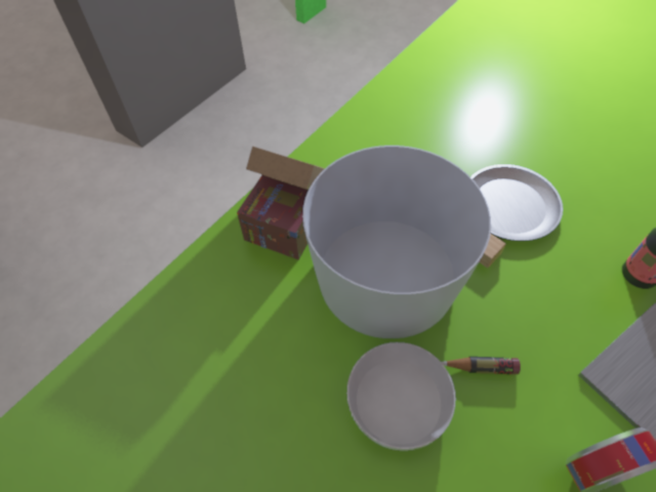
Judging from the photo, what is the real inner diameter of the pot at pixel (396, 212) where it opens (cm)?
approx. 20.0cm

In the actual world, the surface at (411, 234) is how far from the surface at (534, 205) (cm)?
approx. 18.5cm

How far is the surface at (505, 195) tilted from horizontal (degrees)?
approx. 0 degrees

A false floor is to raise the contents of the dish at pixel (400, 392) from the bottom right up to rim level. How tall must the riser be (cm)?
approx. 2.7cm

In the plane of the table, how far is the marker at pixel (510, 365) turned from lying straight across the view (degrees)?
approx. 3 degrees

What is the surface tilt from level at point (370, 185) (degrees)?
approx. 84 degrees

